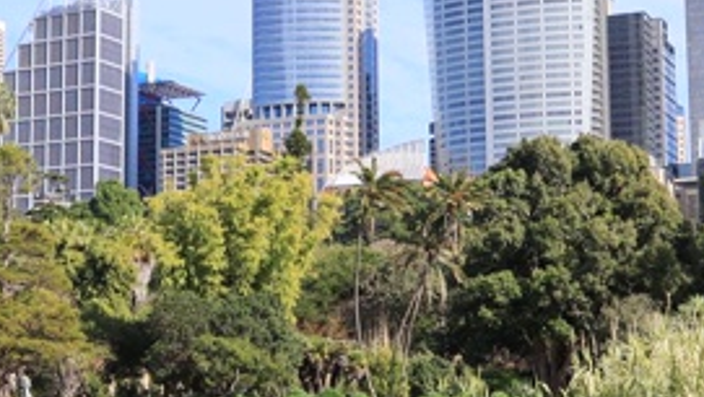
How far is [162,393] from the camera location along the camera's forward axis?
157ft

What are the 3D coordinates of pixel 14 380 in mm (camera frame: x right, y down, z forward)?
(-11377, 6127, 44739)

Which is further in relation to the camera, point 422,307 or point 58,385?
point 422,307

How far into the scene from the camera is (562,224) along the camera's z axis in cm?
4755

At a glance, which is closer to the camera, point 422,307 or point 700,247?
point 700,247

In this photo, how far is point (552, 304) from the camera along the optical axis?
4704 centimetres

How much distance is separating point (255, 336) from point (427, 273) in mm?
11399

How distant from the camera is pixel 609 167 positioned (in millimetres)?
50286

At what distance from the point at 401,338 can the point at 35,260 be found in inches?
645

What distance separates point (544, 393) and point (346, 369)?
33636 mm

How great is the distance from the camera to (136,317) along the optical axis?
48151mm

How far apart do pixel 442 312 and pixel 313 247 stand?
6.19 meters

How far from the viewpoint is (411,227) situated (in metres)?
55.3

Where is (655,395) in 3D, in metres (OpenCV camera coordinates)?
(3.28, 2.13, 14.46)

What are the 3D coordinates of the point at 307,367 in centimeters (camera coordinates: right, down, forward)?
(-171, 653, 5157)

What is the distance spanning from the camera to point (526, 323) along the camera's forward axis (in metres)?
48.1

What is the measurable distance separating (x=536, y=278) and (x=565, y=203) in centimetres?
309

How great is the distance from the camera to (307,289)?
62.7 meters

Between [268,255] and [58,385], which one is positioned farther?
[268,255]

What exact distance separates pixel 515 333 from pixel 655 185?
25.6 ft

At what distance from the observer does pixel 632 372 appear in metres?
15.3
